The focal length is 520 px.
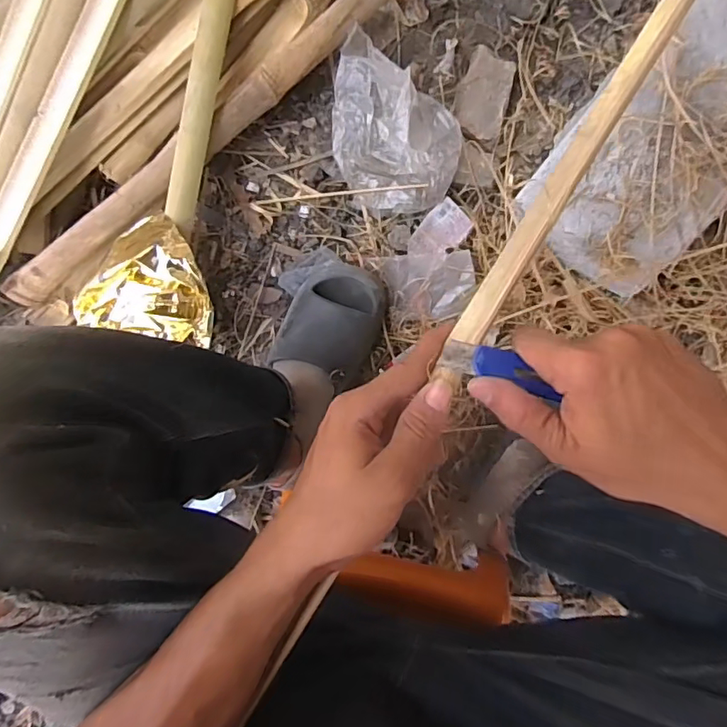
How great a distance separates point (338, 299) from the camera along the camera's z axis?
0.686 meters

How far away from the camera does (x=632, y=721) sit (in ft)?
1.210

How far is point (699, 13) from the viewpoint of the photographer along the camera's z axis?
590mm

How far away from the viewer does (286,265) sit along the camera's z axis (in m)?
0.714

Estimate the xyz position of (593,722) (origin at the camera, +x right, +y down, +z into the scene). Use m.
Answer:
(0.162, 0.251, 0.384)

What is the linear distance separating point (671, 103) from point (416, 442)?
21.70 inches

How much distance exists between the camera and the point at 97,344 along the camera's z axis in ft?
1.063

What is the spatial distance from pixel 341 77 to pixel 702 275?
1.685 feet

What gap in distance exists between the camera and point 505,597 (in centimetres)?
62.3

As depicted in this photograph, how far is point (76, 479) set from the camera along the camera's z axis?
26.8 cm

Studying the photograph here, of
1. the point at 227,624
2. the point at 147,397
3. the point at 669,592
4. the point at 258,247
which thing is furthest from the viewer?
the point at 258,247

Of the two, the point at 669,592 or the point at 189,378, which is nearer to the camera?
the point at 189,378

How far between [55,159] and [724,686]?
784mm

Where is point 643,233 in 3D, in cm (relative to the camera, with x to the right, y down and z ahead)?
(33.6, -15.7, 61.5)

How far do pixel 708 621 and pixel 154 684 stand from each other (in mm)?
404

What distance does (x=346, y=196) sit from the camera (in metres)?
0.703

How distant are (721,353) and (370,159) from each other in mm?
510

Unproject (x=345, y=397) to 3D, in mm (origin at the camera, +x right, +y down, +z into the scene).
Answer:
(-10, 19, 310)

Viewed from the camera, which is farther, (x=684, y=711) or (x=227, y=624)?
(x=684, y=711)

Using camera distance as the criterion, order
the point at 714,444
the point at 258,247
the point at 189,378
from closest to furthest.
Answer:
the point at 714,444 → the point at 189,378 → the point at 258,247

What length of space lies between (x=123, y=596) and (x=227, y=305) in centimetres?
47.5

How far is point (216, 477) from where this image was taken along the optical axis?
44.4cm

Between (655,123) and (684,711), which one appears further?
(655,123)
